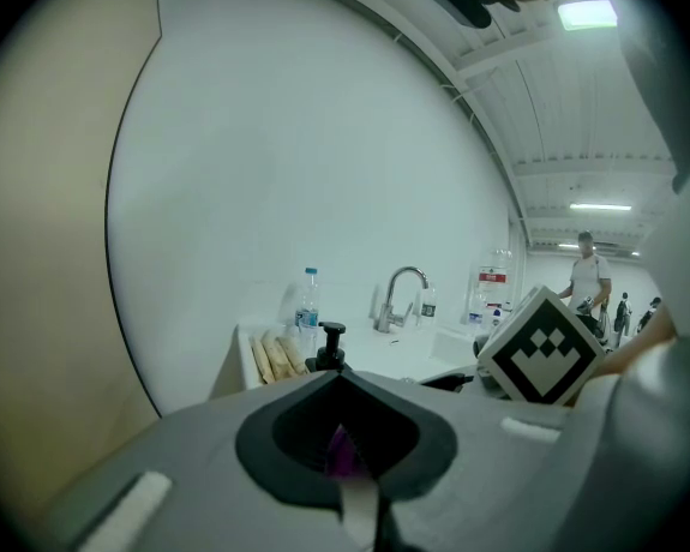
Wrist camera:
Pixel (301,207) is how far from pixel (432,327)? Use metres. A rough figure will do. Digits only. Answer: 0.79
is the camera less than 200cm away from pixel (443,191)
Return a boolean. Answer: True
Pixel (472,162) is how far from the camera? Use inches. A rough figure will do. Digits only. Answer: 51
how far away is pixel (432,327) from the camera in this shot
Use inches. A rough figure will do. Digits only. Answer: 33
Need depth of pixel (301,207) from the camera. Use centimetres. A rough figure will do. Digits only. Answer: 52
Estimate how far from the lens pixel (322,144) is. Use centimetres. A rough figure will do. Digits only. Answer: 53
